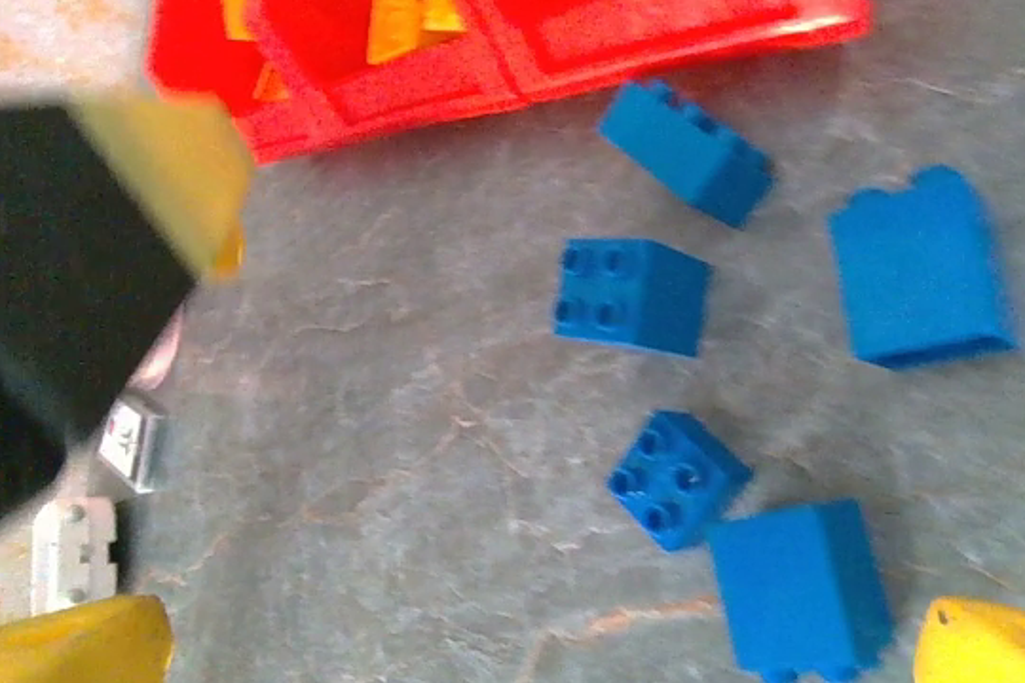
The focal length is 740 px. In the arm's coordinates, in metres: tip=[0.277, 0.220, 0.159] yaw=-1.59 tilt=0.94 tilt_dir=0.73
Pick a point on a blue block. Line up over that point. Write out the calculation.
Blue block: pixel (925, 298)
Going straight down, the gripper lands at: (909, 555)
Gap right in the image ≈ 0.018 m
Gap up in the image ≈ 0.060 m
Image right, in the arm's axes = (cos(yaw), sin(yaw)) = (cos(-1.59), sin(-1.59)) = (-0.019, -1.000)
Image up, in the arm's axes = (-sin(yaw), cos(yaw)) = (1.000, -0.019)
Move = gap right × image right + gap up × image up = 0.018 × (-0.019, -1.000) + 0.060 × (1.000, -0.019) = (0.060, -0.019) m
Goal = tip + move = (0.277, 0.220) + (0.060, -0.019) = (0.337, 0.201) m
Distance to move = √(0.060² + (-0.019)²) = 0.063 m
Lined up to begin with (within 0.02 m)? 0.063 ≥ 0.02, so no
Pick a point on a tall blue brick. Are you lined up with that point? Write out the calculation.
Tall blue brick: pixel (631, 293)
Going straight down, the gripper lands at: (909, 555)
Gap right in the image ≈ -0.058 m
Gap up in the image ≈ 0.074 m
Image right, in the arm's axes = (cos(yaw), sin(yaw)) = (cos(-1.59), sin(-1.59)) = (-0.019, -1.000)
Image up, in the arm's axes = (-sin(yaw), cos(yaw)) = (1.000, -0.019)
Move = gap right × image right + gap up × image up = -0.058 × (-0.019, -1.000) + 0.074 × (1.000, -0.019) = (0.075, 0.057) m
Goal = tip + move = (0.277, 0.220) + (0.075, 0.057) = (0.352, 0.277) m
Distance to move = √(0.075² + 0.057²) = 0.094 m
Lined up (within 0.02 m)? 0.094 ≥ 0.02, so no
